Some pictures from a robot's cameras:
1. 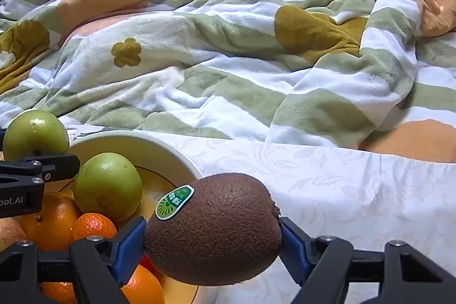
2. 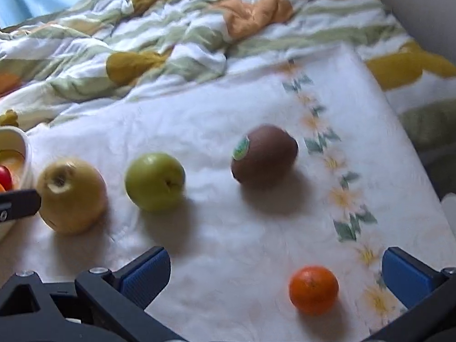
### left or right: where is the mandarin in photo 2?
right

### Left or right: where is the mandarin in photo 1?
left

